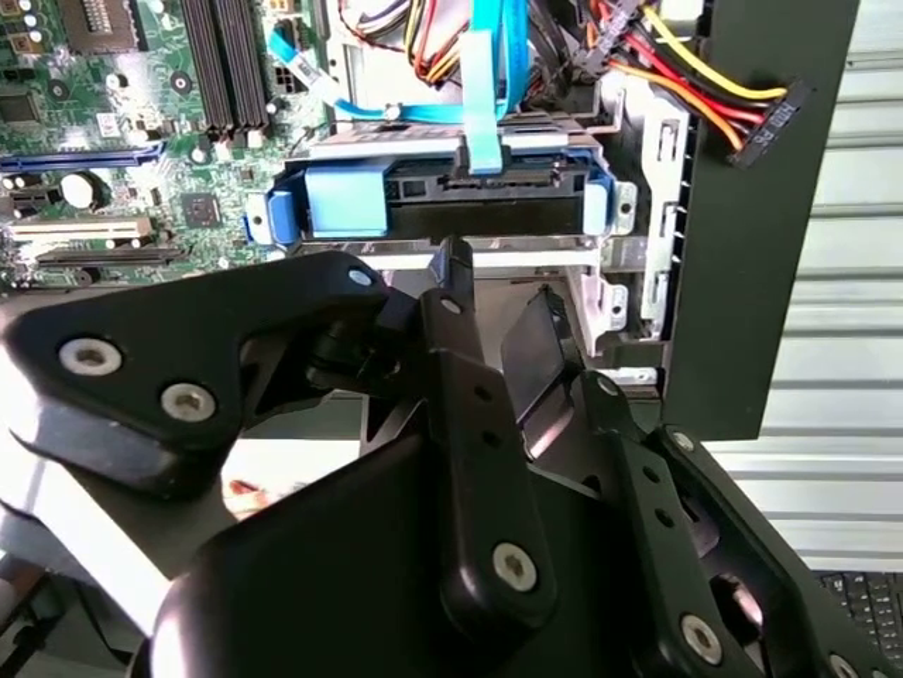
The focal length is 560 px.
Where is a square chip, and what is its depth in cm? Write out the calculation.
Location: (199, 205)
Edges: (184, 211), (219, 211)
Size in pixels = 219 - 184 = 35 px
True size ≈ 2.2 cm
Depth = focal length * true size / size in pixels = 560 * 2.2 / 35 = 35.2 cm
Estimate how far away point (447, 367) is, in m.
0.096
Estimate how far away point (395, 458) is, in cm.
8.2
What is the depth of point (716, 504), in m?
0.104
